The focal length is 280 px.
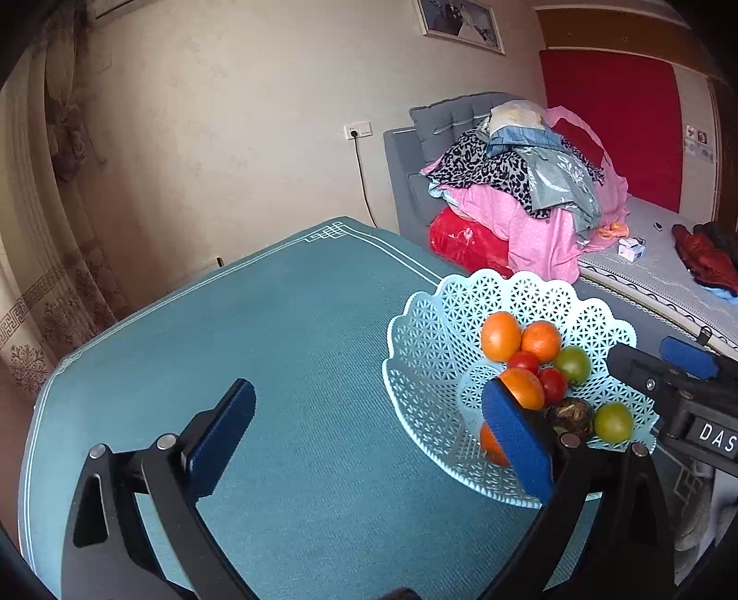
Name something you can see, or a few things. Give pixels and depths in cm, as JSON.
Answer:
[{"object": "teal table", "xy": [276, 346], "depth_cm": 29.9}]

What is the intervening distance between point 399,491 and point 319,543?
6.6 cm

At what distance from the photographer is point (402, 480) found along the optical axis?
165 mm

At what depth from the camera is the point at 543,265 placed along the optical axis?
3.243 ft

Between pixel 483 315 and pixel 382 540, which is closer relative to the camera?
pixel 382 540

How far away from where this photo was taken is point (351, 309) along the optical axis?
327 millimetres

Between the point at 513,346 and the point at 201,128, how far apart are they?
1.502 m

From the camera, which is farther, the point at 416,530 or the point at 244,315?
the point at 244,315

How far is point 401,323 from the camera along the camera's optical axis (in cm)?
20.3

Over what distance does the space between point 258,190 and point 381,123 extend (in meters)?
0.846

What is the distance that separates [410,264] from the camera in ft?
1.251

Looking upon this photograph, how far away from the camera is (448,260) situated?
1519 millimetres

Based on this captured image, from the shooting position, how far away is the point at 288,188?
1385 mm

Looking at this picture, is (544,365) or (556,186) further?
(556,186)

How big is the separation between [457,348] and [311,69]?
1633mm

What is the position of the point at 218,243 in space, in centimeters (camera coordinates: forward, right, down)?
(130.5, -76.0, -30.8)

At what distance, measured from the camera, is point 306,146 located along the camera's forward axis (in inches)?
52.56

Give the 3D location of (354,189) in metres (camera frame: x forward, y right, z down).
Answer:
(1.584, -0.068, -0.671)
